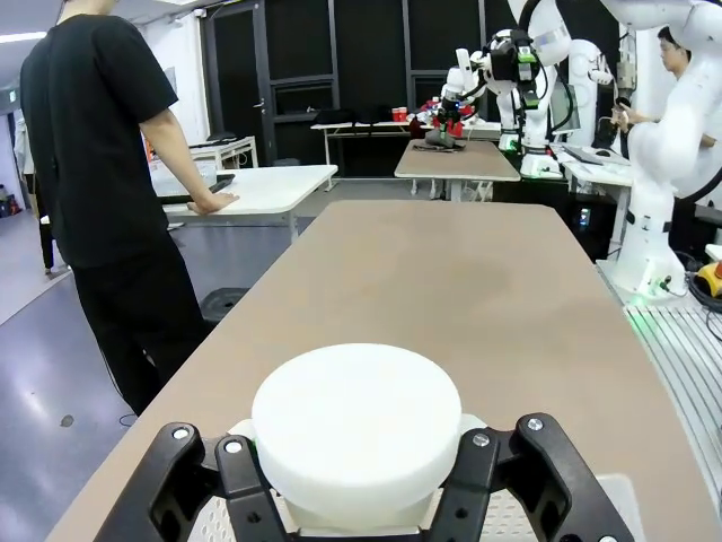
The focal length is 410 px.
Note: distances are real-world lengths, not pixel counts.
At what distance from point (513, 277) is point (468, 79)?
5.056ft

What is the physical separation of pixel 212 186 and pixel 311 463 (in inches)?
55.71

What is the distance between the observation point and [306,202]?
14.532 ft

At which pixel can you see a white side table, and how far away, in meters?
(261, 186), 1.347 meters

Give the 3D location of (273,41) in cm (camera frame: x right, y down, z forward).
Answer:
(-112.7, -310.7, 464.7)

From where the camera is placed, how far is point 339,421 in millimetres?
97

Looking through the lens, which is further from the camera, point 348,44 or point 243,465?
point 348,44

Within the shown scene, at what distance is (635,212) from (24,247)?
560.2cm

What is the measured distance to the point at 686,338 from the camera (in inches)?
25.59

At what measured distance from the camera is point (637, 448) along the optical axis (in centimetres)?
30.9

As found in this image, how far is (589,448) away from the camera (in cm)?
32.4

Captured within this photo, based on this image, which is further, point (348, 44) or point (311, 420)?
point (348, 44)

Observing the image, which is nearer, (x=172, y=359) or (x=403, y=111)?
(x=172, y=359)

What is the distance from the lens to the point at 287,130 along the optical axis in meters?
5.136

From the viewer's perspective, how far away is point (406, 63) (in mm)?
4402

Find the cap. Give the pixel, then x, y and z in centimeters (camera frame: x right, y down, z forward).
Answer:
(358, 429), at (0.0, 3.7, 9.5)

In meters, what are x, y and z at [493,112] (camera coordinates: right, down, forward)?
(1.638, -2.033, 4.534)

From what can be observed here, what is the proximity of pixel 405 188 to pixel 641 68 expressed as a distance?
10.235 feet

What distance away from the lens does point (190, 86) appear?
4.966m
